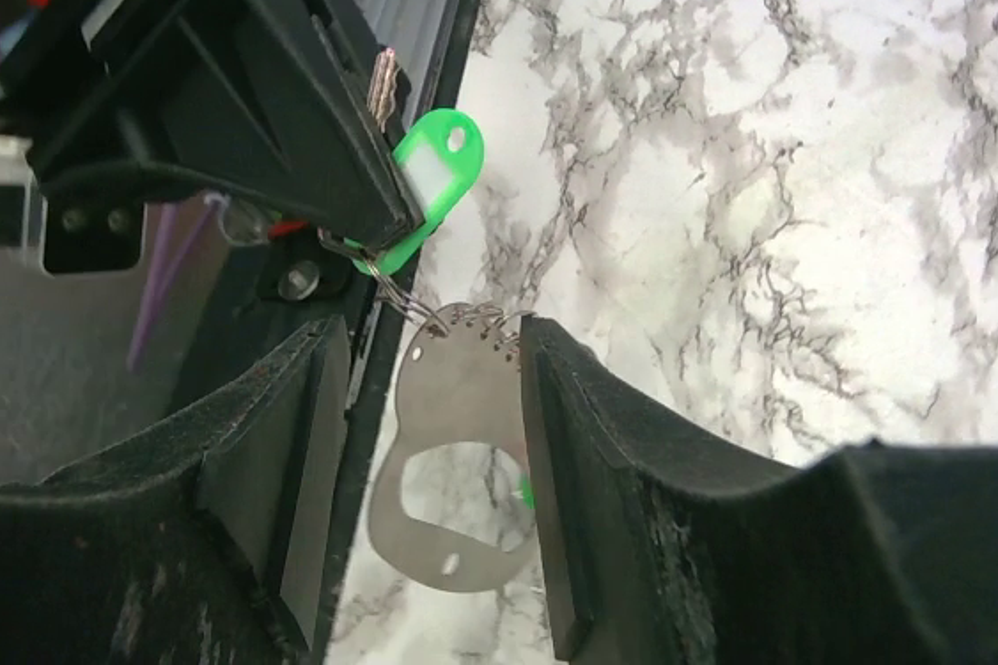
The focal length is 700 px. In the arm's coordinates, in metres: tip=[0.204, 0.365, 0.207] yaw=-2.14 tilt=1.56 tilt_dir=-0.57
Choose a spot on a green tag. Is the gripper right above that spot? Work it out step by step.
Green tag: at (438, 174)
Going straight down, the gripper lands at: (614, 565)
Gap right in the picture ≈ 0.005 m (measured in the arm's xy plane; from this camera angle, the point appears left of the landing spot)
Gap up in the picture ≈ 0.038 m
Picture right, in the arm's axes = (cos(yaw), sin(yaw)) = (cos(-2.14), sin(-2.14)) = (-0.539, -0.842)
Picture up, in the arm's axes = (-sin(yaw), cos(yaw)) = (0.842, -0.539)
Move = gap right · picture right + gap up · picture up = 0.005 · (-0.539, -0.842) + 0.038 · (0.842, -0.539) = (0.029, -0.025) m
New position = tip + move = (0.204, 0.365) + (0.029, -0.025) = (0.233, 0.340) m
Distance to move = √(0.029² + (-0.025)²) = 0.038 m
Lined up (within 0.02 m)? 0.038 ≥ 0.02, so no
